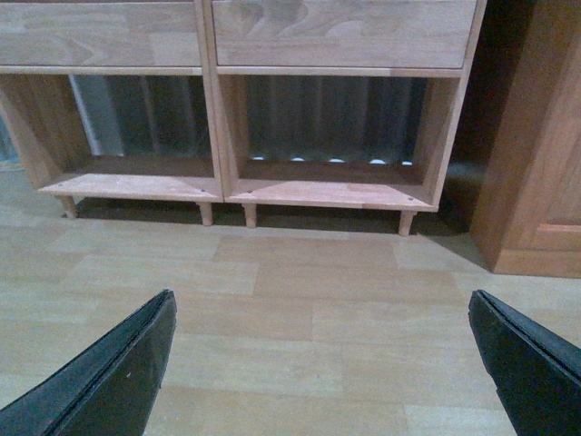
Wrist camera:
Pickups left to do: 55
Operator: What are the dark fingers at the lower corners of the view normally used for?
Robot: They are used for gripping and holding objects.
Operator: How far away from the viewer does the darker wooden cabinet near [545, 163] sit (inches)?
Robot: Maybe 30.1 in.
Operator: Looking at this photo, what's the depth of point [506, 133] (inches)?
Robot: It's 33.2 in away.
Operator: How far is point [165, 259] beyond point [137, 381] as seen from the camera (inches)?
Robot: I'd say 35.4 in.
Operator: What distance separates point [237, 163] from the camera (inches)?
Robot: It's 43.6 in away.
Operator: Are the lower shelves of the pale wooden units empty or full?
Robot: The lower shelves look empty.
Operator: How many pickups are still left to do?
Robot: 55 pickups
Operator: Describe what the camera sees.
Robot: Two pale wooden units on short legs stand side by side on a light wood-look floor, with a browner piece of wooden furniture to the right. Grey curtain-like fabric shows behind the open shelves. Two dark gripper fingers reach in from the lower corners.
